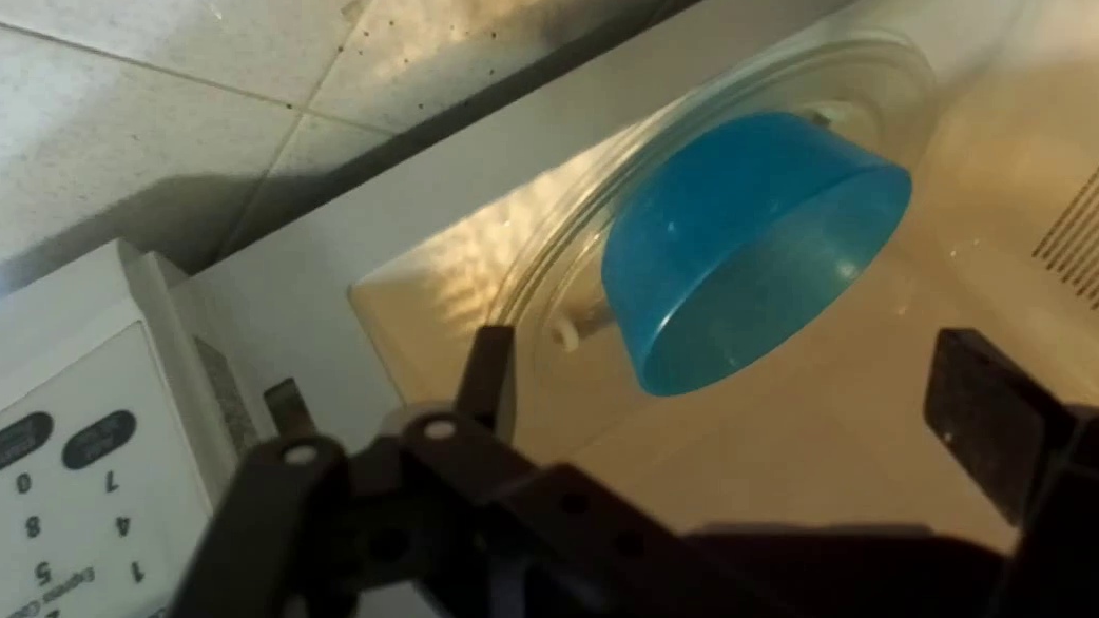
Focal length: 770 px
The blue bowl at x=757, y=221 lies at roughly 0.23 meters from the camera.
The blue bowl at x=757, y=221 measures 0.10 meters across.
